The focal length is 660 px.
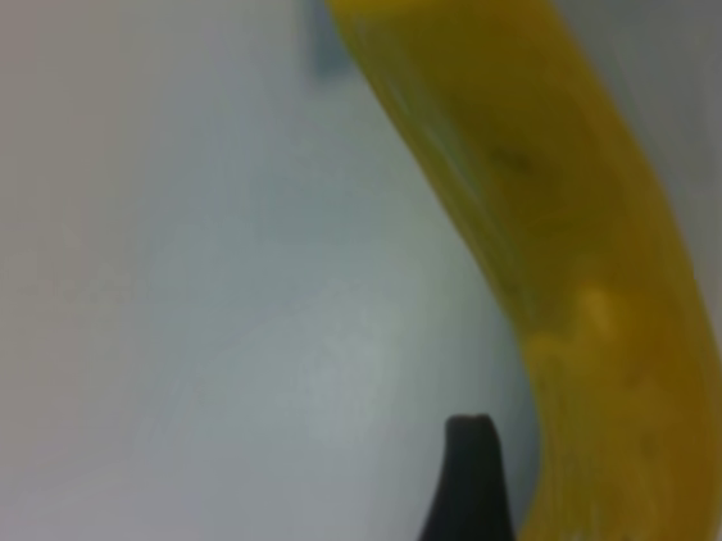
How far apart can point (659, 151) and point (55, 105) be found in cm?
17.2

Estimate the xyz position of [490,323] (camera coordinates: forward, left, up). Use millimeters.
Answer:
(196, -38, -16)

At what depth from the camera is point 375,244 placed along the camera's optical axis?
7.65 inches

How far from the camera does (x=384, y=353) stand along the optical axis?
201mm

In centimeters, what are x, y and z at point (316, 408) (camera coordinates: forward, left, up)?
(20.8, 1.4, -4.3)

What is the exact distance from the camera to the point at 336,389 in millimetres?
206

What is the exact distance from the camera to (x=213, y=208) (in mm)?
197

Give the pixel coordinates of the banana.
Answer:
(571, 246)

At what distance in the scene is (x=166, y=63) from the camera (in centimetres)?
18.8

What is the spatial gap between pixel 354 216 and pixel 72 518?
0.14 metres

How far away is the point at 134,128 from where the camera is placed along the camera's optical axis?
194mm

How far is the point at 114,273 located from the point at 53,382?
4.3 centimetres

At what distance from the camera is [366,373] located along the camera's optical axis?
0.668 feet

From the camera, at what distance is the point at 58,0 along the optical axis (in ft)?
0.61

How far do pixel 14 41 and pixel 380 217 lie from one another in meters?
0.12
